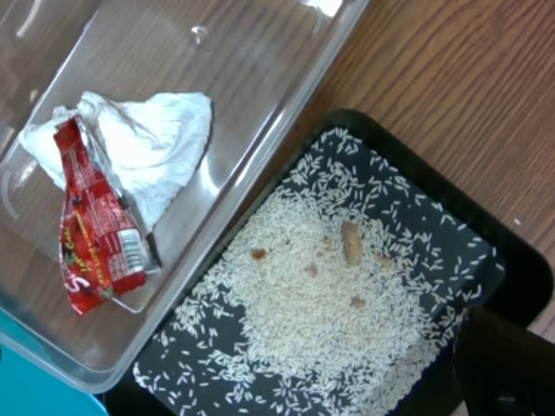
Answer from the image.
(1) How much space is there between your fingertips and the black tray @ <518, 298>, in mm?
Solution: ~309 mm
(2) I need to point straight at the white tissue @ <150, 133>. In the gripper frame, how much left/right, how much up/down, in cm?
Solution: 5.5 cm left; 5.9 cm down
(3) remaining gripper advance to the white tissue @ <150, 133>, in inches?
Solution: ~9.8 in
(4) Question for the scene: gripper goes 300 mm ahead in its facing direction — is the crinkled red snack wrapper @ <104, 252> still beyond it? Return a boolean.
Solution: false
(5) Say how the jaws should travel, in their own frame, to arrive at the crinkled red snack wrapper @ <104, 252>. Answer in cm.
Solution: 8.7 cm left; 13.6 cm down; 21.3 cm forward
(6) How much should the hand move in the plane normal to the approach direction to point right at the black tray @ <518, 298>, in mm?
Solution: 198 mm right; 151 mm down
